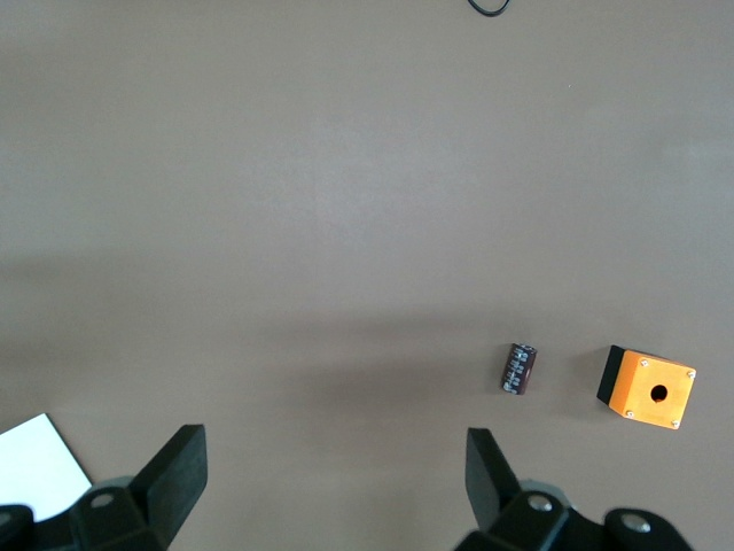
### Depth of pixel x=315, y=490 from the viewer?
about 60.9 cm

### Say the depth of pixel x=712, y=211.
about 57.3 cm

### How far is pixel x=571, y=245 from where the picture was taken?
about 57.7 cm

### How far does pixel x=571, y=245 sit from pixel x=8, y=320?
about 75.4 cm

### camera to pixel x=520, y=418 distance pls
about 60.0 cm

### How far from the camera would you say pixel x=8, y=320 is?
about 58.8 cm

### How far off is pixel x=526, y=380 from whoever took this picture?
about 56.9 cm

